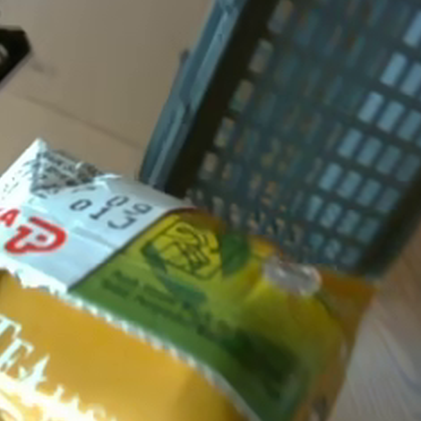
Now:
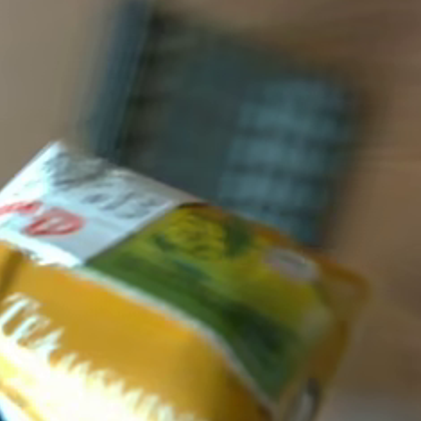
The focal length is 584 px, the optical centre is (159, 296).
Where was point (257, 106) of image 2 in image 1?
out of view
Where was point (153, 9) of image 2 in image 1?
out of view
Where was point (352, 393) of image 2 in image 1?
out of view
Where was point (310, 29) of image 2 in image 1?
out of view
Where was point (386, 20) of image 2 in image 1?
out of view
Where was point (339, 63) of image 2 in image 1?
out of view
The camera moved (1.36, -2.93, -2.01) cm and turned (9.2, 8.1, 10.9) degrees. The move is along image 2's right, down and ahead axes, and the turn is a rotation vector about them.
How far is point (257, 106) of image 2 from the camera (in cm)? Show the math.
Match in image 1: out of view, so can't triangulate
Depth by eye ~ 56.0 cm
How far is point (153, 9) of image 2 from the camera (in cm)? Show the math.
Match in image 1: out of view, so can't triangulate
Depth by eye ~ 49.7 cm
